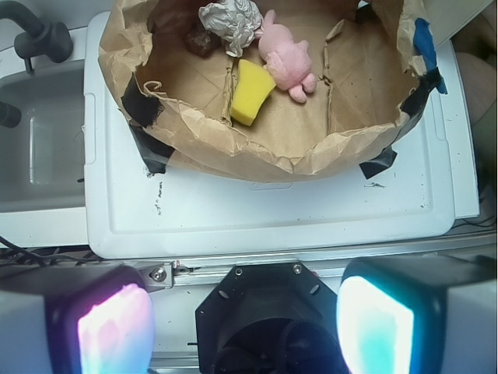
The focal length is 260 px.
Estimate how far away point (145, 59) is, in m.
0.188
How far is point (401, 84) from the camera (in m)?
0.253
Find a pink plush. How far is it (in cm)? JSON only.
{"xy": [288, 60], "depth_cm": 24.8}
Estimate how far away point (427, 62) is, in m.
0.163
